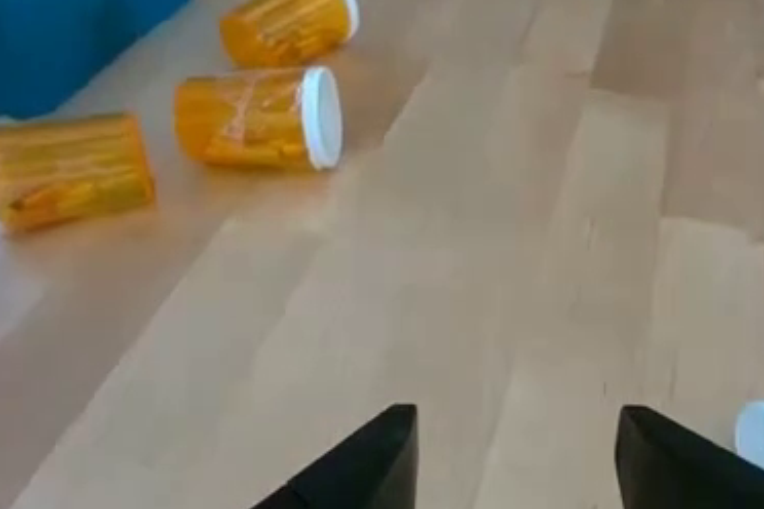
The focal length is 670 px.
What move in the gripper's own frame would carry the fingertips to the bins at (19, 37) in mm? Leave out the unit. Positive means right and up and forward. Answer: [-222, 81, 250]
